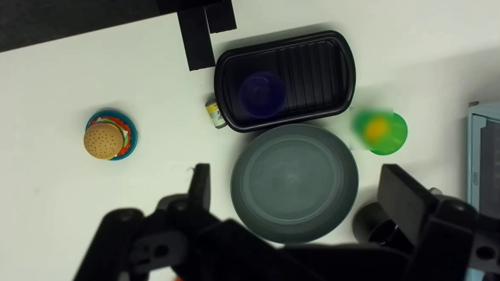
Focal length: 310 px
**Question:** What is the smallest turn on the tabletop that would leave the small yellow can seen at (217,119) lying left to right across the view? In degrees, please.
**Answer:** 66

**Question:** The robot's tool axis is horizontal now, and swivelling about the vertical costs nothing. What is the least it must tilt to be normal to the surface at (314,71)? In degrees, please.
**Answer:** 88

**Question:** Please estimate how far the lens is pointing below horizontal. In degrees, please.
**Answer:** 75

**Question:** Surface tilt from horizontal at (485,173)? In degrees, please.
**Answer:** 55

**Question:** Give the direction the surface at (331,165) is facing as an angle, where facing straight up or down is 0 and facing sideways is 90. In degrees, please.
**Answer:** 2

